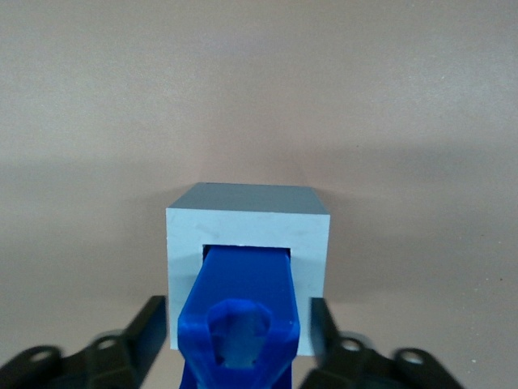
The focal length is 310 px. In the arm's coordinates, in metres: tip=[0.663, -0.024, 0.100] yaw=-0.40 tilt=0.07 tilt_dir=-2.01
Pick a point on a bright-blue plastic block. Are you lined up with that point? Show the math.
Bright-blue plastic block: pixel (238, 320)
Going straight down, the gripper lands at: (243, 302)
Gap right in the picture ≈ 0.000 m
Gap up in the picture ≈ 0.007 m, after correcting for the viewing angle (in raw pixels, the point is below the landing spot)
Picture right, in the arm's axes = (cos(yaw), sin(yaw)) = (cos(-0.40), sin(-0.40)) = (0.921, -0.389)
Picture up, in the arm's axes = (-sin(yaw), cos(yaw)) = (0.389, 0.921)
Move = gap right × picture right + gap up × picture up = 0.000 × (0.921, -0.389) + 0.007 × (0.389, 0.921) = (0.003, 0.006) m
Target = tip + move = (0.663, -0.024) + (0.003, 0.006) = (0.666, -0.018) m
Length of the move = √(0.003² + 0.006²) = 0.007 m
Lined up (within 0.02 m)? 0.007 < 0.02, so yes
